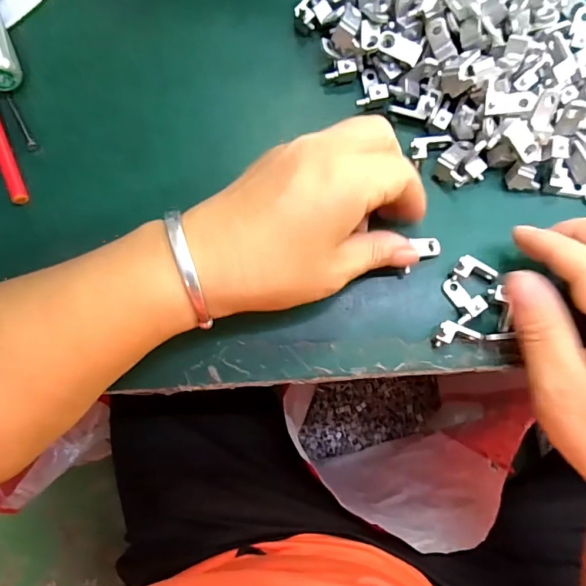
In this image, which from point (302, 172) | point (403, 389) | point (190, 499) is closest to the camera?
point (302, 172)

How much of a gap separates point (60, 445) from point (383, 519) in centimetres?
35.4

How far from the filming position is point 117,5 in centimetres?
27.8

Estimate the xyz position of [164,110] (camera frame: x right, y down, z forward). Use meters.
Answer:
(-0.076, -0.106, 0.270)

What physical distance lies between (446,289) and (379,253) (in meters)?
0.051

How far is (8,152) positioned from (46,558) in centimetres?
104.9

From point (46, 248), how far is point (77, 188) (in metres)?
0.040

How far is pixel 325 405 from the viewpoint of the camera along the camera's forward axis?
0.754 meters

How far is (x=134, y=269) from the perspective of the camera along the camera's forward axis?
0.185m

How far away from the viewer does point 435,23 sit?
0.245 meters

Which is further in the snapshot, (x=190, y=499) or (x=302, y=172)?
(x=190, y=499)

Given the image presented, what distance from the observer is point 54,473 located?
17.17 inches

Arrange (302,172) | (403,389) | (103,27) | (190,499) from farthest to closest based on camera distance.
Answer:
(403,389), (190,499), (103,27), (302,172)

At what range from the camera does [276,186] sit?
186mm

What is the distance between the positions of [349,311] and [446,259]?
0.200 ft

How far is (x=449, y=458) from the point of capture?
494mm

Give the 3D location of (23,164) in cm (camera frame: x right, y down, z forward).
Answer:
(-15.8, -7.4, 26.2)

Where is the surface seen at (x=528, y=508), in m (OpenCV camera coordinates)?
(0.207, 0.192, 0.391)

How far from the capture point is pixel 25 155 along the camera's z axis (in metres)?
0.263

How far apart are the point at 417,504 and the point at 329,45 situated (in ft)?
1.433

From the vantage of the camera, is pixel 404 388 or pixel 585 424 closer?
pixel 585 424

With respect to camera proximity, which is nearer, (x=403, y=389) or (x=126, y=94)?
(x=126, y=94)

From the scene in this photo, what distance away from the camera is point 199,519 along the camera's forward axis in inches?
15.30
